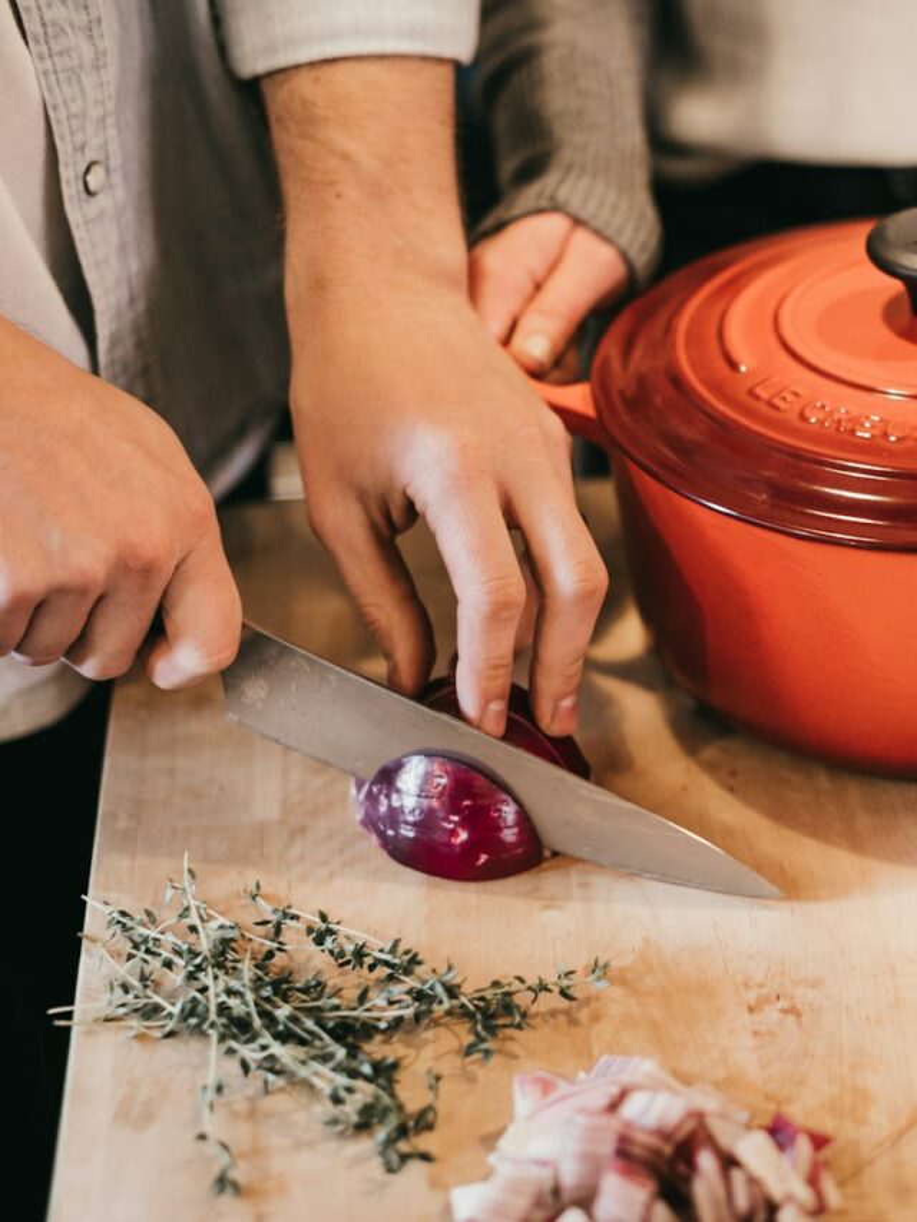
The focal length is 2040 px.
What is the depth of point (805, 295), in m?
0.68
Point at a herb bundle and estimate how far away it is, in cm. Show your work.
Location: (305, 1009)
Endpoints: (99, 949), (602, 983)
Apparent size = √((602 − 99)² + (983 − 949)²) = 504 px
Physical size ≈ 15.2 cm
Distance from the camera = focal length × physical size / apparent size = 2040 × 15.2 / 504 = 61.5 cm
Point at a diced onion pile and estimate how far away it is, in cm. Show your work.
Location: (644, 1153)
Endpoints: (497, 1148), (824, 1165)
Apparent size = √((824 − 497)² + (1165 − 1148)²) = 327 px
Physical size ≈ 9.0 cm
Distance from the camera = focal length × physical size / apparent size = 2040 × 9.0 / 327 = 56.1 cm
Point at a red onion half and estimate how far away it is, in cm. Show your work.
Location: (460, 802)
Endpoints: (377, 840), (575, 745)
Apparent size = √((575 − 377)² + (840 − 745)²) = 220 px
Physical size ≈ 7.1 cm
Distance from the camera = focal length × physical size / apparent size = 2040 × 7.1 / 220 = 65.8 cm
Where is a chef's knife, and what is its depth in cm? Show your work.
Location: (409, 725)
Endpoints: (228, 669), (778, 893)
Apparent size = √((778 − 228)² + (893 − 669)²) = 594 px
Physical size ≈ 19.2 cm
Distance from the camera = focal length × physical size / apparent size = 2040 × 19.2 / 594 = 65.9 cm
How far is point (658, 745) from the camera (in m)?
0.72
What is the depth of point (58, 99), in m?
0.66
